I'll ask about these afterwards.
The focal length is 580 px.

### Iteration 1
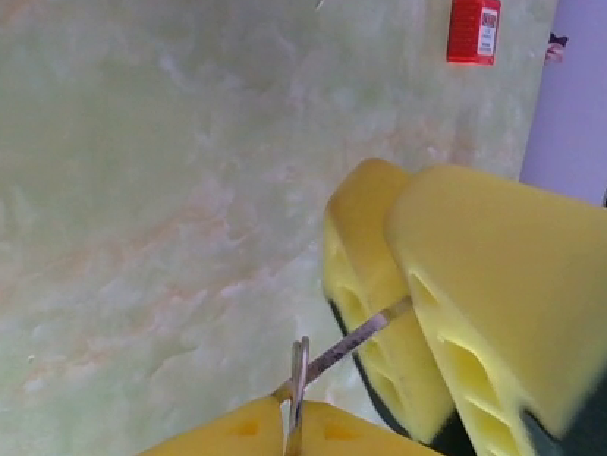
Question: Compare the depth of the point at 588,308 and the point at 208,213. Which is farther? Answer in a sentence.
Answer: The point at 208,213 is further away.

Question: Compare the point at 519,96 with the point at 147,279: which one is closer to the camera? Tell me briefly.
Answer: The point at 147,279.


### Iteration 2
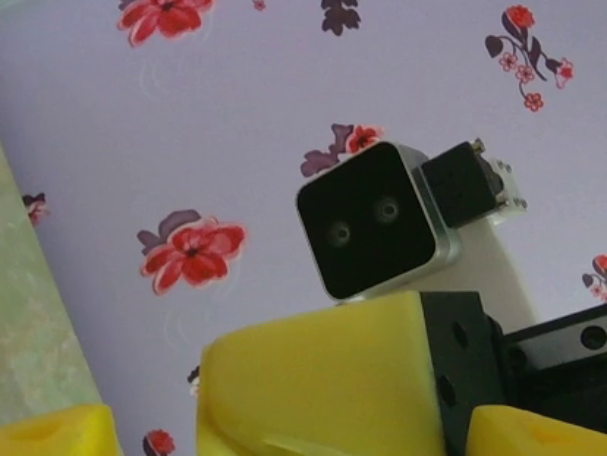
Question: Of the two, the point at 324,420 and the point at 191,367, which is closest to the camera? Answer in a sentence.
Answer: It looks like the point at 324,420 is nearer.


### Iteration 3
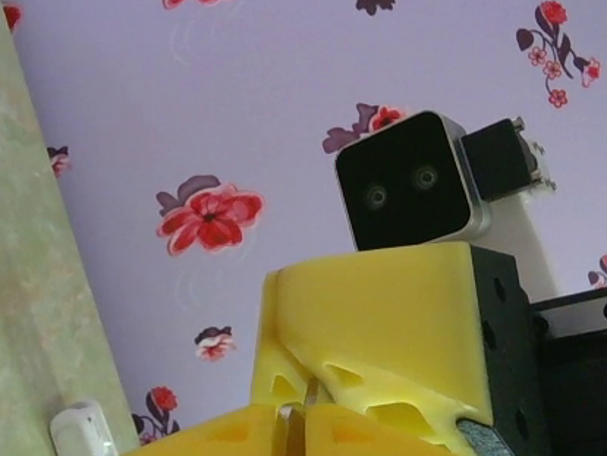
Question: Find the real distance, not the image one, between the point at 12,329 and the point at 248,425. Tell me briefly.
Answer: Roughly 16.0 inches.

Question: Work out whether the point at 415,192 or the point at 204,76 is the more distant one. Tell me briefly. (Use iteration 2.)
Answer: Probably the point at 204,76.

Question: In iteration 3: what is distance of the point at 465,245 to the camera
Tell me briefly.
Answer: Estimated at 4.4 inches.

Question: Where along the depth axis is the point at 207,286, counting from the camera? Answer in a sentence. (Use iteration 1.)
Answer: It's 10.4 inches away.

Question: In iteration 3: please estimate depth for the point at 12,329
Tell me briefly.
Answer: About 16.7 inches.

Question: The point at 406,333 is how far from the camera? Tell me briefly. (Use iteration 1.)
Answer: Looks like 4.8 inches.

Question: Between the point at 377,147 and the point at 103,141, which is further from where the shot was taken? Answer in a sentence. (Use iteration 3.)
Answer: The point at 103,141 is the farther one.

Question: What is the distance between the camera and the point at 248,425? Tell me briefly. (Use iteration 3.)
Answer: Maybe 3.2 inches.

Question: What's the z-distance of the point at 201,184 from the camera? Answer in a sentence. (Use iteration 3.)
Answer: That's 25.1 inches.

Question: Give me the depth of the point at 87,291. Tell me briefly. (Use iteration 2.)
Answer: Roughly 24.5 inches.

